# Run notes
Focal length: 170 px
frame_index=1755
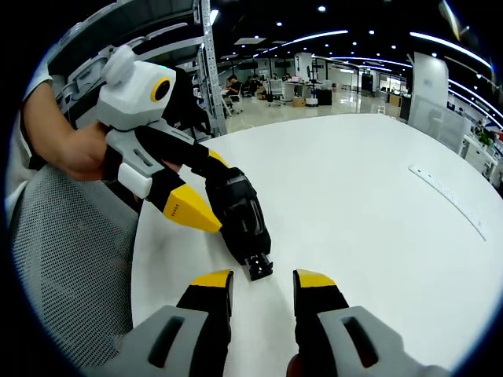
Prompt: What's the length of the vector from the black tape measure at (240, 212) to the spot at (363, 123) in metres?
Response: Measured point to point, the black tape measure at (240, 212) and the spot at (363, 123) are 0.681 m apart.

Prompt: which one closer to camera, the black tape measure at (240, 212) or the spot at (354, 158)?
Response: In the comparison between the black tape measure at (240, 212) and the spot at (354, 158), the closer to the camera is the black tape measure at (240, 212).

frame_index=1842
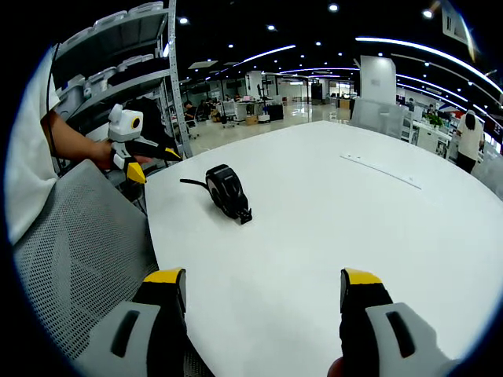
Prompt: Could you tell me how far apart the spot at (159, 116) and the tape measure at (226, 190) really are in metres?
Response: Straight-line distance, the spot at (159, 116) to the tape measure at (226, 190): 0.990 m.

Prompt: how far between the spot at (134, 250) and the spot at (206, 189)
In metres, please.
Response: The vector from the spot at (134, 250) to the spot at (206, 189) has a length of 0.238 m.

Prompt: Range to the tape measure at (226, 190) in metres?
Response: The distance from the camera to the tape measure at (226, 190) is 0.285 m.

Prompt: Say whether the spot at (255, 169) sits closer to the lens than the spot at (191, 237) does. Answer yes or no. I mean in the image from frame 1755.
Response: no

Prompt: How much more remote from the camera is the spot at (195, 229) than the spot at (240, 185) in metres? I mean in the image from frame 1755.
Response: Behind the spot at (240, 185), at a greater camera distance, sits the spot at (195, 229), by 0.067 m.

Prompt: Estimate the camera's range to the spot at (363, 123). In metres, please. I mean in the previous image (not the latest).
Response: The estimated depth of the spot at (363, 123) from the camera is 0.553 m.

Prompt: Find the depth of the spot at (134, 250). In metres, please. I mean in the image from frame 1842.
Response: The depth of the spot at (134, 250) is 0.224 m.

